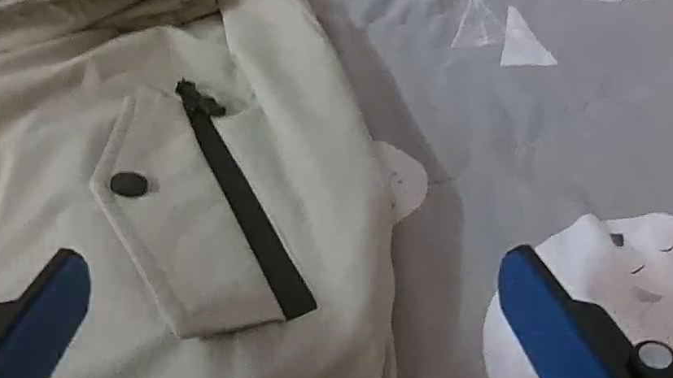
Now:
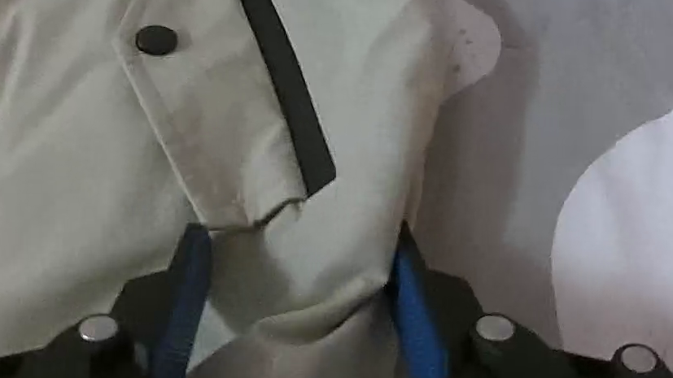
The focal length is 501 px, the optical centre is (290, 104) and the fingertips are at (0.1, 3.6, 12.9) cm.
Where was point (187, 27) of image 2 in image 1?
[156, 173]
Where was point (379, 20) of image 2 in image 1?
[332, 173]
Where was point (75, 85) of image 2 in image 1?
[54, 220]
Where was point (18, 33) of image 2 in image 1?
out of view
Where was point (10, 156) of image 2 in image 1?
out of view
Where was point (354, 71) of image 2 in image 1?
[316, 216]
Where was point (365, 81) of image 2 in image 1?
[329, 225]
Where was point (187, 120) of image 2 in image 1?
[160, 250]
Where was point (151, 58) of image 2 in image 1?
[126, 199]
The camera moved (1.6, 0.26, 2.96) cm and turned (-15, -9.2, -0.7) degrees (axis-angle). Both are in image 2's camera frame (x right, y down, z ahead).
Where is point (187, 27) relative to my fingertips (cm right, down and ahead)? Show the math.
Match in image 1: (156, 173)
Lens distortion: small
With the camera's turn undone = (156, 173) rotated by (15, 9.2, 0.7) degrees = (240, 40)
Shift in x = 240 − 187 = 53 px
Pixels from centre = 240 − 290 = -50 px
Depth = (focal length × move right − pixels from centre × move ahead) ÷ shift = (501 × 1.6 − (-50) × 2.96) ÷ 53 = (801.6 − (-148)) ÷ 53 = 949.6 ÷ 53 = 17.9 cm
Right of the camera = (x − centre x) × depth ÷ focal length = (187 − 290) × 17.9 ÷ 501 = -3.7 cm
Down from the camera = (y − centre y) × depth ÷ focal length = (27 − 104) × 17.9 ÷ 501 = -2.8 cm
From the fingertips = (right, down, depth) − fingertips = (-3.7, -2.8, 17.9) − (0.1, 3.6, 12.9) = (-3.8, -6.4, 5.0) cm
Is that point where the fingertips would close? no
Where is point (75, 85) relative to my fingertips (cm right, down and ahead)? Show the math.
Match in image 1: (54, 220)
Lens distortion: too large to triangulate
Estimated depth ≈ 16.4 cm
Right of the camera ≈ -7.6 cm
Down from the camera ≈ -0.7 cm
From the fingertips = (right, down, depth) − fingertips = (-7.6, -0.7, 16.4) − (0.1, 3.6, 12.9) = (-7.7, -4.3, 3.5) cm
Is that point where the fingertips would close? no
